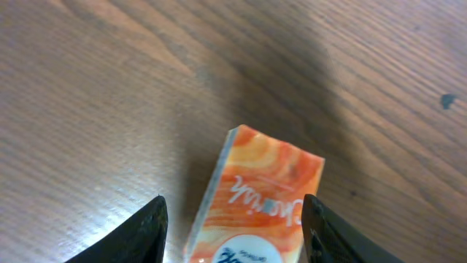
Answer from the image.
How far ahead of your fingertips is the pinched orange packet, counting only the way the gripper faces?
Answer: 10 mm.
Tell me the sideways distance I'd have to cover to line up with the pinched orange packet.
Answer: Right: 7 mm.
In the wrist camera, up or down from the end effector centerline, how far is the pinched orange packet?
Answer: Down: 16 mm.
